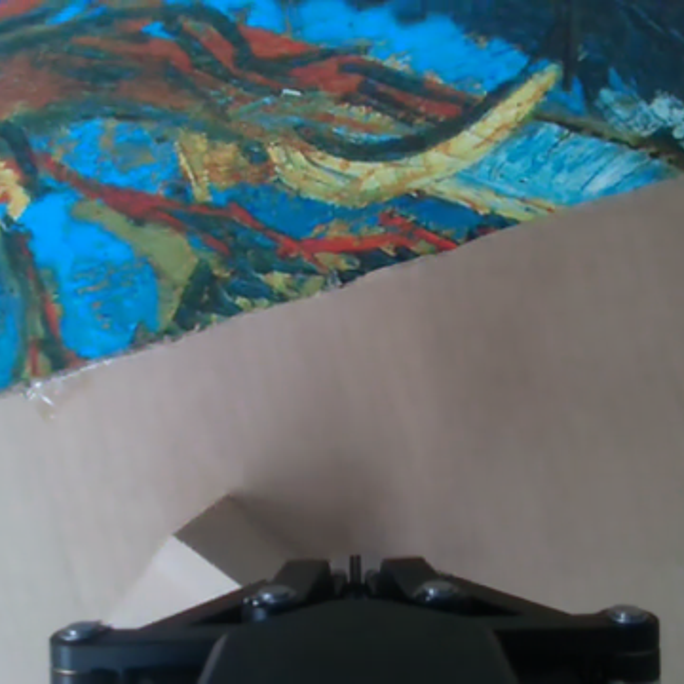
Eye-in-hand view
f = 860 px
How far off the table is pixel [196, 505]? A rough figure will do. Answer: Its height is 0 centimeters.
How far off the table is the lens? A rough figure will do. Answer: The camera is at 30 centimeters.
